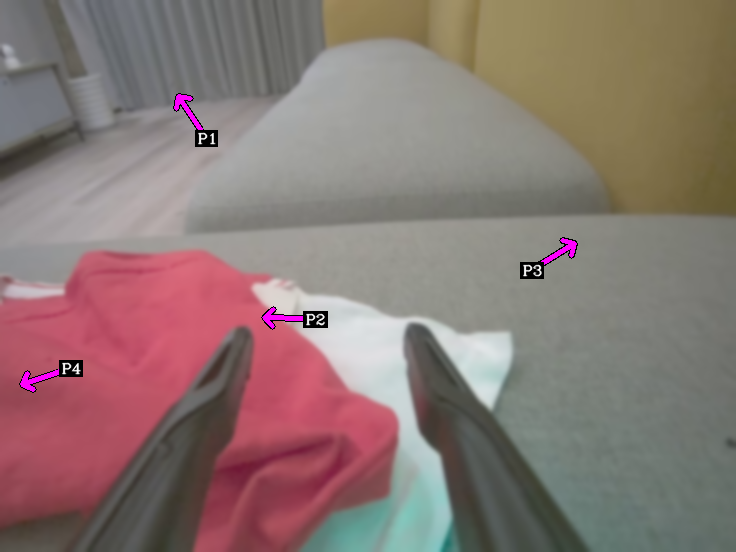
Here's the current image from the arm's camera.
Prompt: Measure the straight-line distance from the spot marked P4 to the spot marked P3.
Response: Straight line: 312 millimeters.

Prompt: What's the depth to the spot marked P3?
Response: Close to 276 millimeters.

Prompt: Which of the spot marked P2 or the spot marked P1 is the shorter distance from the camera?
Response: The spot marked P2 is nearer the lens.

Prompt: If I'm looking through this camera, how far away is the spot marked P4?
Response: Maybe 116 millimeters.

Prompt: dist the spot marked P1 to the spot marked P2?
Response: It's about 3891 millimeters.

